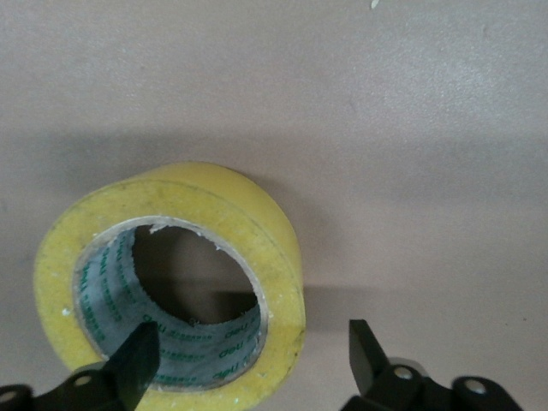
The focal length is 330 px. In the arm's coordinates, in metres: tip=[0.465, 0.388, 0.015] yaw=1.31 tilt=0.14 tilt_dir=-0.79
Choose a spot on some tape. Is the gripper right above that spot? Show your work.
Tape: at (225, 366)
Spot straight below the gripper: (254, 327)
Error right in the image ≈ -0.011 m
Error up in the image ≈ -0.006 m
Image right, in the arm's axes = (cos(yaw), sin(yaw)) = (cos(1.31), sin(1.31)) = (0.258, 0.966)
Image up, in the arm's axes = (-sin(yaw), cos(yaw)) = (-0.966, 0.258)
Move = error right * image right + error up * image up = -0.011 * (0.258, 0.966) + (-0.006) * (-0.966, 0.258) = (0.003, -0.012) m
Target = tip + move = (0.465, 0.388) + (0.003, -0.012) = (0.468, 0.376) m
Length of the move = sqrt(0.003^2 + (-0.012)^2) = 0.012 m
Lined up (within 0.02 m)? 0.012 < 0.02, so yes
